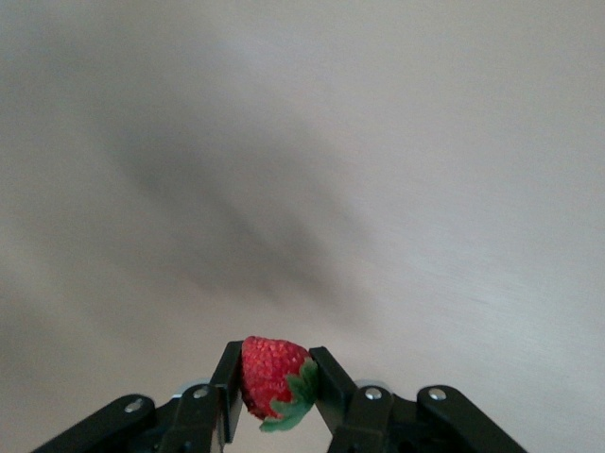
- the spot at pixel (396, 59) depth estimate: 20.2 cm
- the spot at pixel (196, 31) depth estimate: 21.4 cm
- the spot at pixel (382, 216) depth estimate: 20.8 cm
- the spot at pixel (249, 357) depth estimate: 13.2 cm
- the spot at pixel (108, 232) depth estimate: 22.8 cm
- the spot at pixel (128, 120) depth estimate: 22.3 cm
